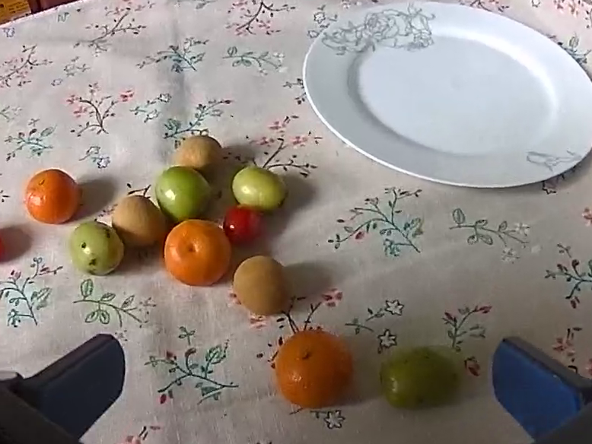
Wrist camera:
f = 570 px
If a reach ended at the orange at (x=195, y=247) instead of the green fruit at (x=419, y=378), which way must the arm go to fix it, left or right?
Right.
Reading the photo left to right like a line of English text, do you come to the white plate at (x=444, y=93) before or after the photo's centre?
After.
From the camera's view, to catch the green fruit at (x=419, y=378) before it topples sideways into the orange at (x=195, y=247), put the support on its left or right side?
Left.
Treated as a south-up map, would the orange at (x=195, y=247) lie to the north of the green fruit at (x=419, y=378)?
No.
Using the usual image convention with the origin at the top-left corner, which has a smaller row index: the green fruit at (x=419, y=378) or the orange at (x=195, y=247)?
The orange.
